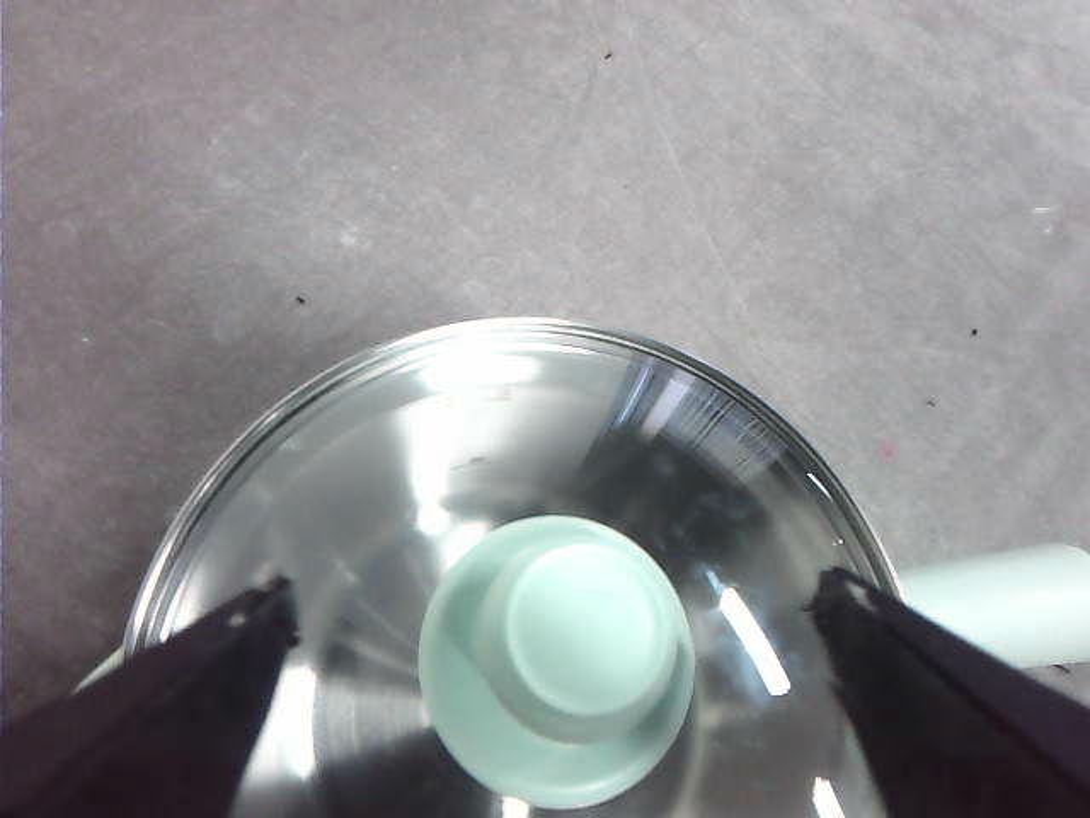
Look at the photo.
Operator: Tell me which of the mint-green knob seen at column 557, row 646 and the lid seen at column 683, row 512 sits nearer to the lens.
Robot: The mint-green knob.
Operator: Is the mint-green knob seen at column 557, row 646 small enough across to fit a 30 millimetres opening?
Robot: No.
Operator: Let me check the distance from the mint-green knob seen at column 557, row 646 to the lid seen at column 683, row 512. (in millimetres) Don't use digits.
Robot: Seventy-six millimetres.
